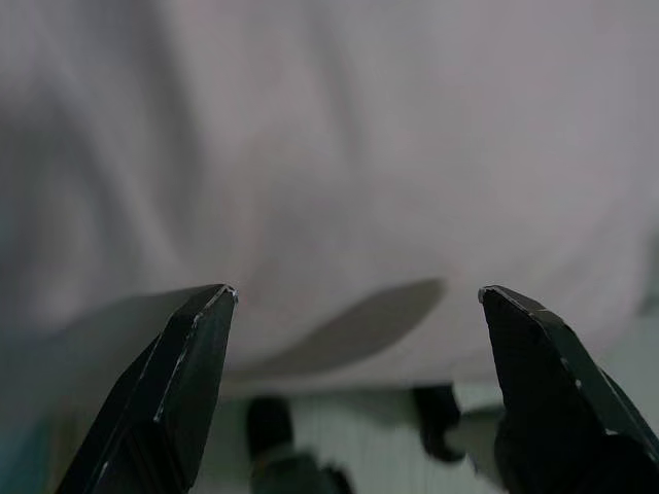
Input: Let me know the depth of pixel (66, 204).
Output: 9.1 centimeters.
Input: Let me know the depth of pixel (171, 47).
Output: 8.3 centimeters.
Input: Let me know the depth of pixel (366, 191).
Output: 10.8 centimeters.
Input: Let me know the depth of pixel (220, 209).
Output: 9.9 centimeters.
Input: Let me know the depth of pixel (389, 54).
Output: 9.6 centimeters.
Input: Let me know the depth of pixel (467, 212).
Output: 11.6 centimeters.
